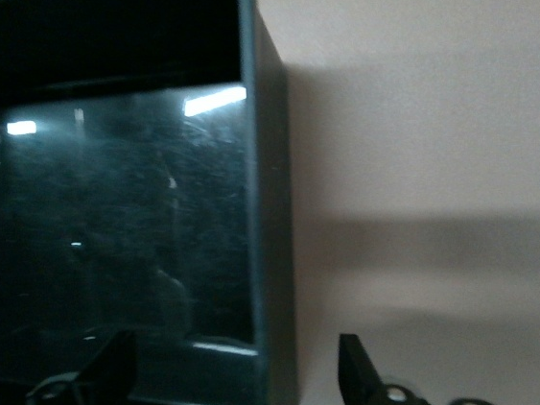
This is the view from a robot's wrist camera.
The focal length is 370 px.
> Checking: how far is point [294, 68] from my camera right now? No need to be exact. Don't use digits.
Twenty-one centimetres.
> Camera-to-point [152, 236] range? No need to be exact. Don't use digits.
Twenty-five centimetres.
> Please tell me the depth of point [490, 340] as seen from the camera. No need to be exact. Don't use digits.
Nineteen centimetres.
> Let me know the depth of point [424, 281]. No need to be exact. Don't use digits.
Twenty centimetres.
